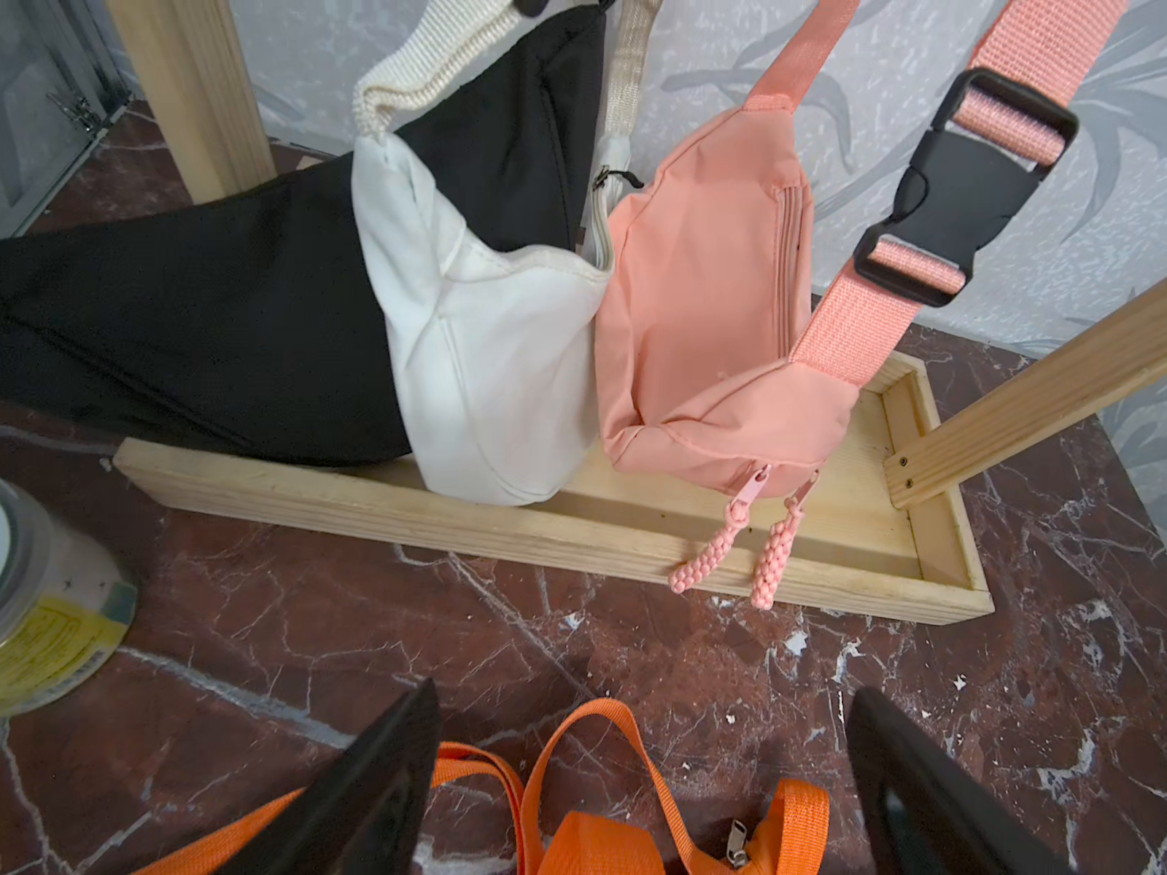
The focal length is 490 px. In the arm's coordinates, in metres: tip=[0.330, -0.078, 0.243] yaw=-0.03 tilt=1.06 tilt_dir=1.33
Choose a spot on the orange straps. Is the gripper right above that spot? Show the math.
Orange straps: at (534, 801)
Where the gripper would land: (499, 746)
Gap right in the picture ≈ 0.021 m
Gap up in the picture ≈ -0.024 m
Picture right, in the arm's axes = (cos(yaw), sin(yaw)) = (cos(-0.03), sin(-0.03)) = (1.000, -0.030)
Picture up, in the arm's axes = (-sin(yaw), cos(yaw)) = (0.030, 1.000)
Move = gap right * picture right + gap up * picture up = 0.021 * (1.000, -0.030) + (-0.024) * (0.030, 1.000) = (0.020, -0.025) m
Target = tip + move = (0.330, -0.078) + (0.020, -0.025) = (0.350, -0.103) m
Distance to move = sqrt(0.020^2 + (-0.025)^2) = 0.032 m
Lined up (within 0.02 m)? 0.032 >= 0.02, so no
